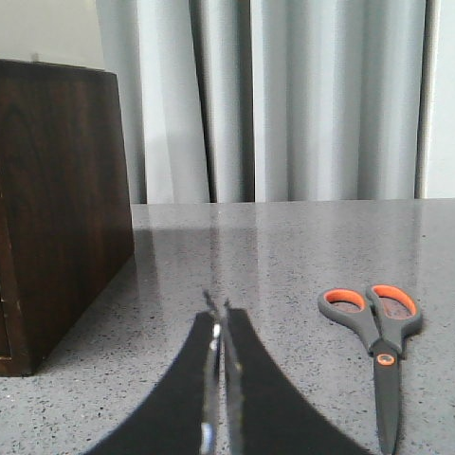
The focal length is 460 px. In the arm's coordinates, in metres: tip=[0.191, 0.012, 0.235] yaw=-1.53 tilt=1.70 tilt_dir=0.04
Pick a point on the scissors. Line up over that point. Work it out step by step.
Scissors: pixel (378, 355)
Going straight down, the gripper lands: below the image
Gap right in the image: about 0.096 m
Gap up in the image: about 0.173 m
Image right, in the arm's axes = (cos(yaw), sin(yaw)) = (cos(-1.53), sin(-1.53)) = (0.041, -0.999)
Image up, in the arm's axes = (-sin(yaw), cos(yaw)) = (0.999, 0.041)
Move = gap right * image right + gap up * image up = 0.096 * (0.041, -0.999) + 0.173 * (0.999, 0.041) = (0.177, -0.089) m
Goal = tip + move = (0.191, 0.012) + (0.177, -0.089) = (0.368, -0.077) m
Length of the move = sqrt(0.177^2 + (-0.089)^2) = 0.198 m
Lined up before the move (within 0.02 m)? 0.198 >= 0.02, so no
